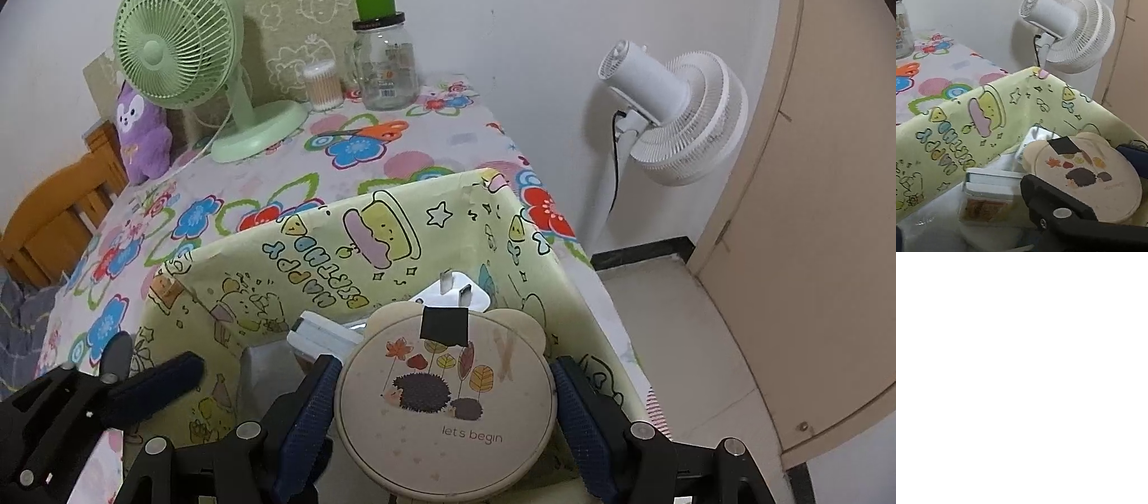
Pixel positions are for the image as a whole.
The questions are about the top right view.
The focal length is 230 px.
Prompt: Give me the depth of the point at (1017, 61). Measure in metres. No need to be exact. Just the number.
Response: 0.86

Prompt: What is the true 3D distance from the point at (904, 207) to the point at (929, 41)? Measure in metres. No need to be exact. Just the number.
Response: 0.45

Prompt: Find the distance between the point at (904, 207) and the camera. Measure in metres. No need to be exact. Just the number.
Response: 0.16

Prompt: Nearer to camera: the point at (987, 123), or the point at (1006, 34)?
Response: point at (987, 123)

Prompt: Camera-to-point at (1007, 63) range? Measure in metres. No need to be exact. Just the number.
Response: 0.83

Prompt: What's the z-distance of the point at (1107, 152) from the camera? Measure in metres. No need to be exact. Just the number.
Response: 0.15

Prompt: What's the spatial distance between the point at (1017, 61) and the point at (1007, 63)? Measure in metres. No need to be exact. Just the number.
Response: 0.05

